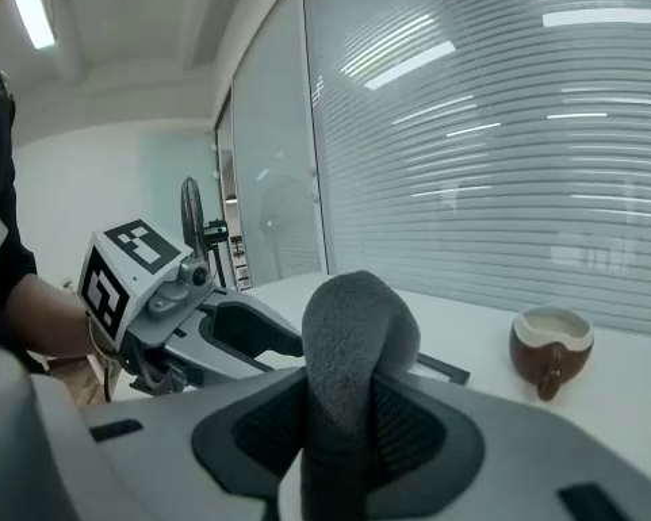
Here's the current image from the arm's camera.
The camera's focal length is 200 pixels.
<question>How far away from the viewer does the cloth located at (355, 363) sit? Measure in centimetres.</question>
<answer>7.9</answer>
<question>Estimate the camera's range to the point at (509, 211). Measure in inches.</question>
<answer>11.2</answer>
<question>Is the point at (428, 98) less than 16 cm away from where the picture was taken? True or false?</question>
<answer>false</answer>
